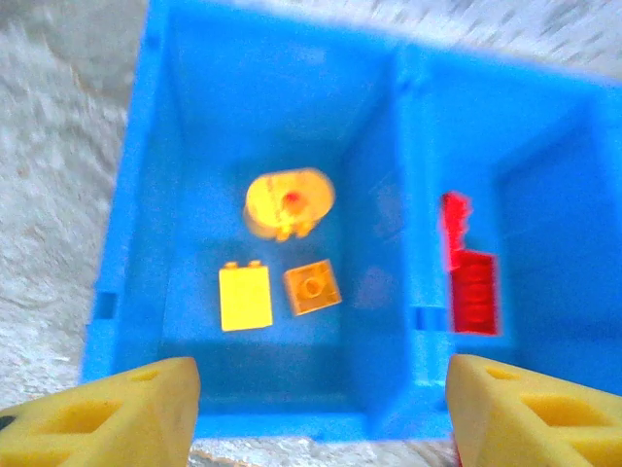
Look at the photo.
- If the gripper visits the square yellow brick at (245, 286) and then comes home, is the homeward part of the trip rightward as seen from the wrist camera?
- yes
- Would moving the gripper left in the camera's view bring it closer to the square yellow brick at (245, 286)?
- yes
